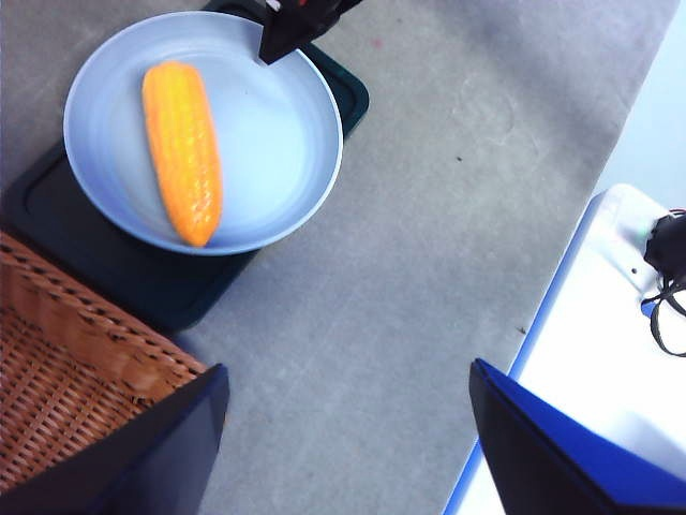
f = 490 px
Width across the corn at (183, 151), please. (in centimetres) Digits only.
4.7

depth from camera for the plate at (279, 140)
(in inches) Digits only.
16.2

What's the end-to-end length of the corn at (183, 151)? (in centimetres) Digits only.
14.7

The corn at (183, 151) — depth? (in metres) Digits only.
0.352

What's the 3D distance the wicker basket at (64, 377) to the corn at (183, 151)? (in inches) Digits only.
6.8

